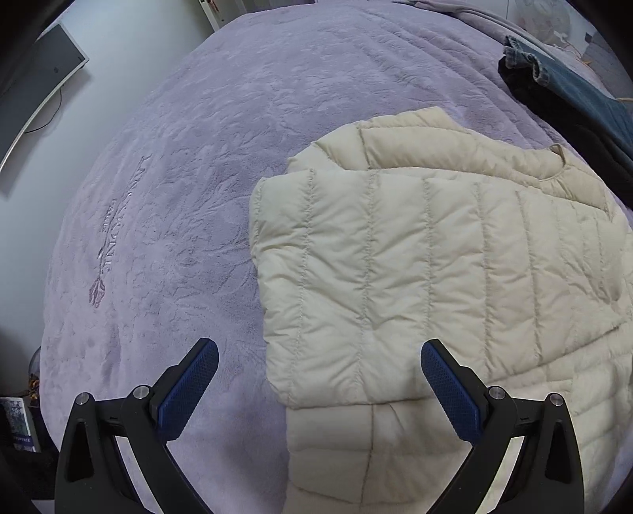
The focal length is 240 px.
1. Locate a lilac bedspread and estimate the distance from the camera (inches).
column 178, row 197, 9 inches
2. Give the pixel coordinates of the cream quilted jacket.
column 415, row 257
